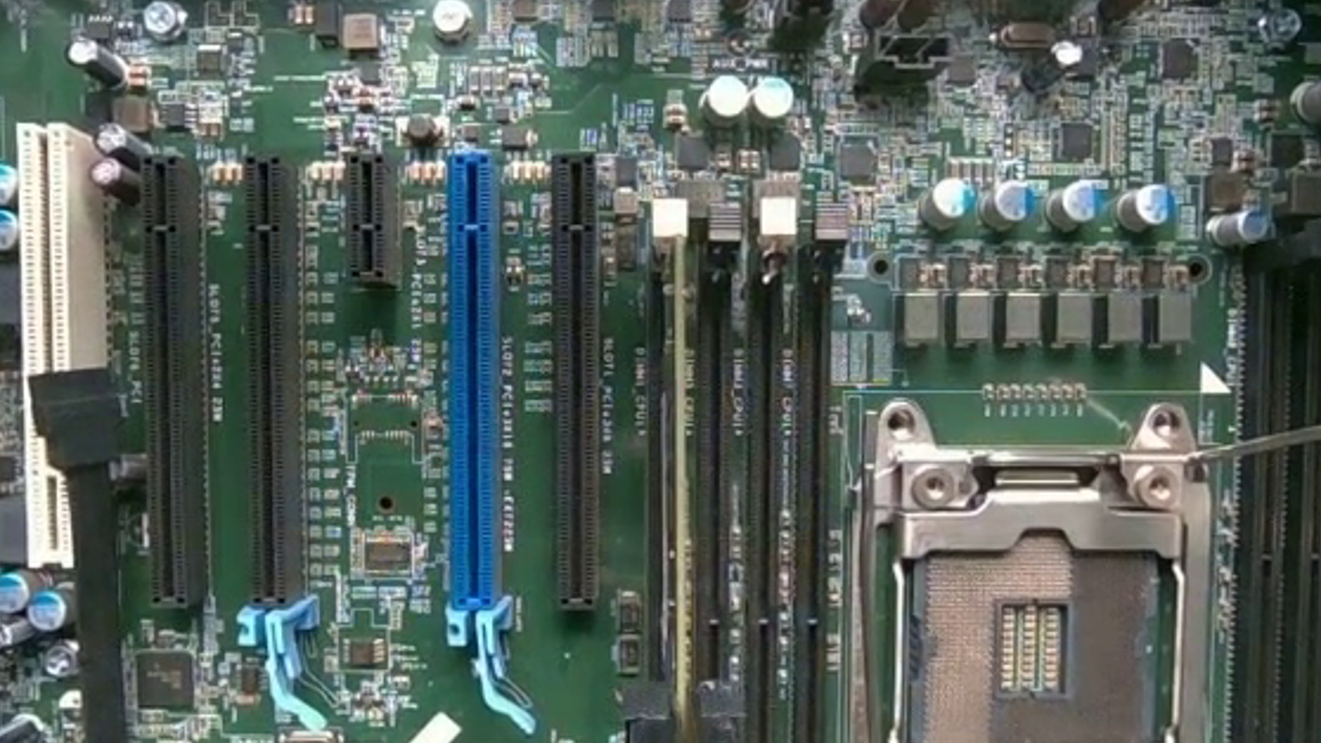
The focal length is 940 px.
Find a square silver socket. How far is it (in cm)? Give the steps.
Position in the image: (1040, 642)
Edge pixels: (893, 630), (1210, 630)
Apparent size = 1210 - 893 = 317 px
Actual size ~ 6.9 cm
Depth = focal length * actual size / apparent size = 940 * 6.9 / 317 = 20.5 cm
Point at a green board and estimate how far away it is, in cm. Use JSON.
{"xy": [389, 393], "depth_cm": 19.6}
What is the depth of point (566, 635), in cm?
19.8
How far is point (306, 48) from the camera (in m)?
0.192
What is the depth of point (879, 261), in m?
0.195
